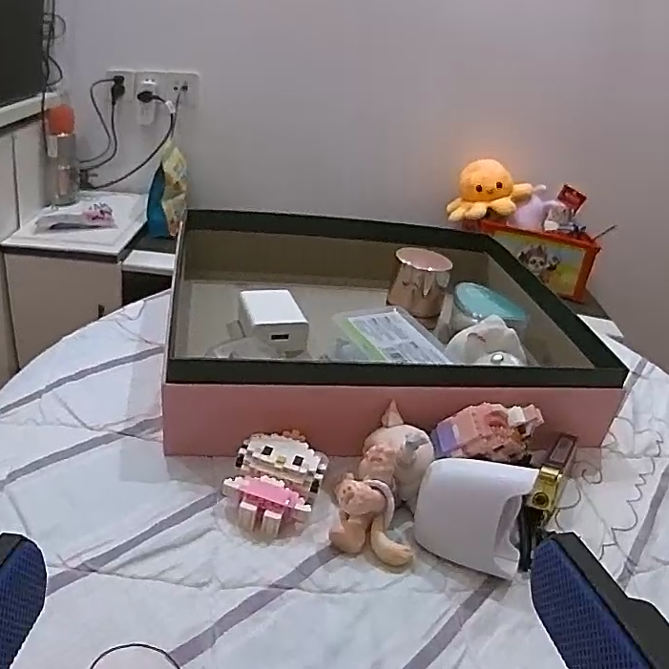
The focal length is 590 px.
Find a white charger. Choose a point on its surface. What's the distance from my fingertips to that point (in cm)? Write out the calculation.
Where the fingertips would meet: pixel (281, 522), depth ≈ 13.1 cm
White charger: pixel (273, 315), depth ≈ 39.5 cm
Ahead = object depth - fingertip depth = 39.5 - 13.1 = 26.4 cm
Right of the fingertips ≈ -0.6 cm
Down from the fingertips ≈ -7.1 cm
Total distance = √(ahead² + right² + down²) = √(26.4² + (-0.6)² + (-7.1)²) = 27.3 cm
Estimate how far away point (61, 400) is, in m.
0.33
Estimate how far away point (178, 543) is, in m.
0.26
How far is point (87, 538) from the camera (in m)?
0.25
